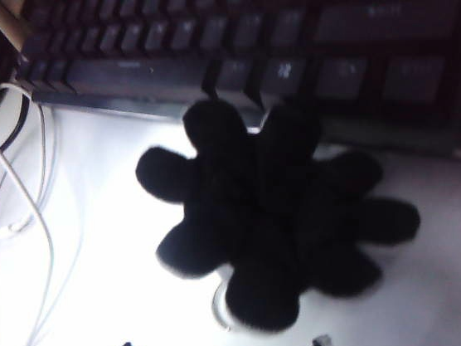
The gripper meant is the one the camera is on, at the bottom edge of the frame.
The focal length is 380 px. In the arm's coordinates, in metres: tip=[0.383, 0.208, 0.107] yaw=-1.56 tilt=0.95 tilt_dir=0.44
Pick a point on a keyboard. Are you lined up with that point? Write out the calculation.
Keyboard: at (261, 57)
Where the gripper would land if lowered vertically: (324, 332)
Error right in the image ~ -0.006 m
Error up in the image ~ 0.104 m
Image right, in the arm's axes = (cos(yaw), sin(yaw)) = (cos(-1.56), sin(-1.56)) = (0.011, -1.000)
Image up, in the arm's axes = (-sin(yaw), cos(yaw)) = (1.000, 0.011)
Move = error right * image right + error up * image up = -0.006 * (0.011, -1.000) + 0.104 * (1.000, 0.011) = (0.104, 0.007) m
New position = tip + move = (0.383, 0.208) + (0.104, 0.007) = (0.487, 0.215) m
Distance to move = sqrt(0.104**2 + 0.007**2) = 0.104 m
Lined up (within 0.02 m)? 0.104 >= 0.02, so no
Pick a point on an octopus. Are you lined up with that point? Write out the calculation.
Octopus: at (269, 216)
Where the gripper would land if lowered vertically: (324, 332)
Error right in the image ~ 0.000 m
Error up in the image ~ 0.039 m
Image right, in the arm's axes = (cos(yaw), sin(yaw)) = (cos(-1.56), sin(-1.56)) = (0.011, -1.000)
Image up, in the arm's axes = (-sin(yaw), cos(yaw)) = (1.000, 0.011)
Move = error right * image right + error up * image up = 0.000 * (0.011, -1.000) + 0.039 * (1.000, 0.011) = (0.039, 0.000) m
New position = tip + move = (0.383, 0.208) + (0.039, 0.000) = (0.422, 0.208) m
Distance to move = sqrt(0.039**2 + 0.000**2) = 0.039 m
Lined up (within 0.02 m)? 0.039 >= 0.02, so no
